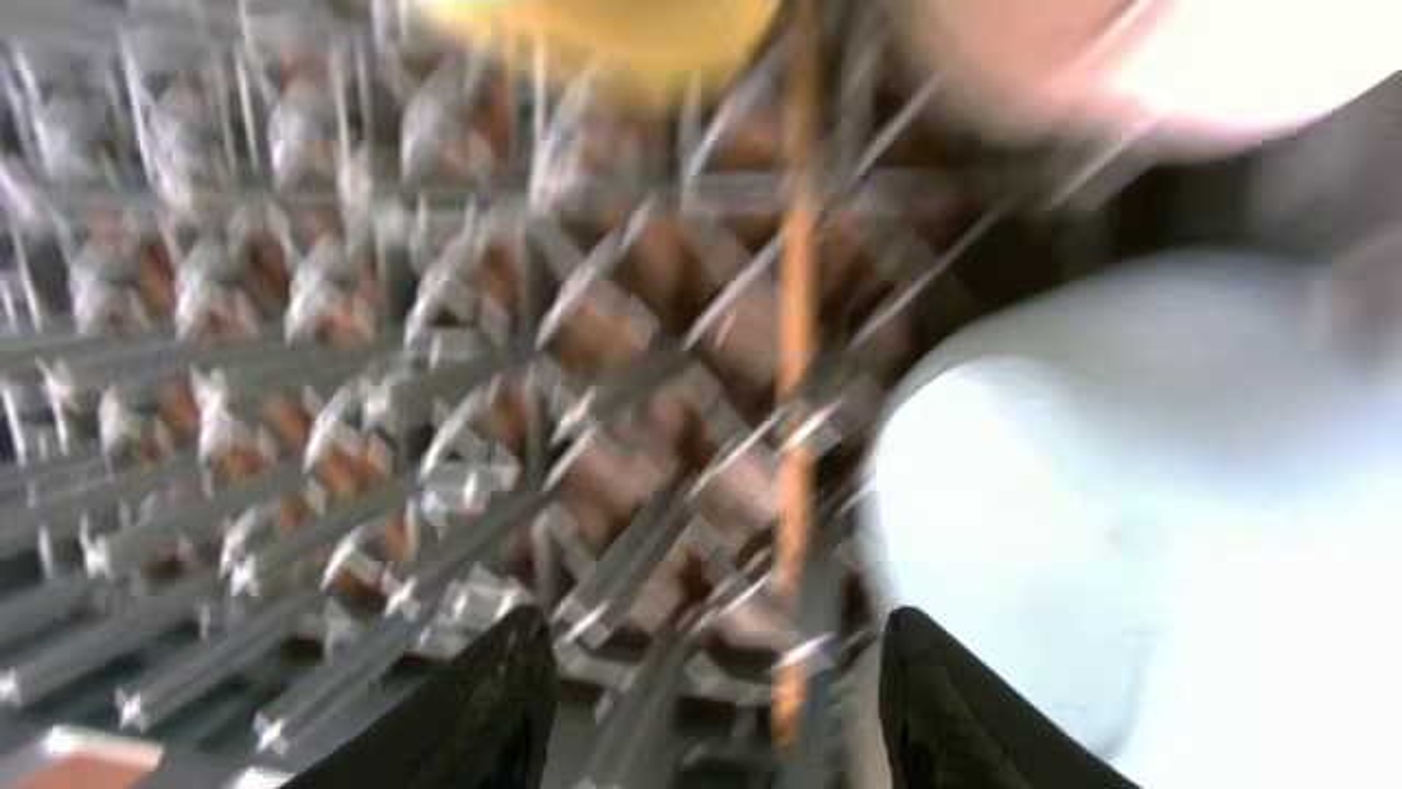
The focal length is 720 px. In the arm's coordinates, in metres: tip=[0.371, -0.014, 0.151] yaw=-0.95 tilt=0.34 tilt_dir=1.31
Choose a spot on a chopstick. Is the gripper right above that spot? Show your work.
Chopstick: pixel (796, 329)
Spot straight below the gripper: (799, 417)
Error right in the picture: about -0.002 m
Error up in the picture: about 0.028 m
Picture right, in the arm's axes = (cos(yaw), sin(yaw)) = (cos(-0.95), sin(-0.95)) = (0.582, -0.813)
Picture up, in the arm's axes = (-sin(yaw), cos(yaw)) = (0.813, 0.582)
Move = error right * picture right + error up * picture up = -0.002 * (0.582, -0.813) + 0.028 * (0.813, 0.582) = (0.022, 0.018) m
Target = tip + move = (0.371, -0.014) + (0.022, 0.018) = (0.393, 0.004) m
Distance to move = sqrt(0.022^2 + 0.018^2) = 0.028 m
Lined up (within 0.02 m)? 0.028 >= 0.02, so no
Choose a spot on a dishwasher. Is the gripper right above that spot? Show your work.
Dishwasher: pixel (261, 439)
Spot straight below the gripper: (799, 417)
Error right in the picture: about -0.222 m
Error up in the picture: about -0.025 m
Picture right, in the arm's axes = (cos(yaw), sin(yaw)) = (cos(-0.95), sin(-0.95)) = (0.582, -0.813)
Picture up, in the arm's axes = (-sin(yaw), cos(yaw)) = (0.813, 0.582)
Move = error right * picture right + error up * picture up = -0.222 * (0.582, -0.813) + (-0.025) * (0.813, 0.582) = (-0.150, 0.166) m
Target = tip + move = (0.371, -0.014) + (-0.150, 0.166) = (0.221, 0.152) m
Distance to move = sqrt((-0.150)^2 + 0.166^2) = 0.224 m
Lined up (within 0.02 m)? 0.224 >= 0.02, so no
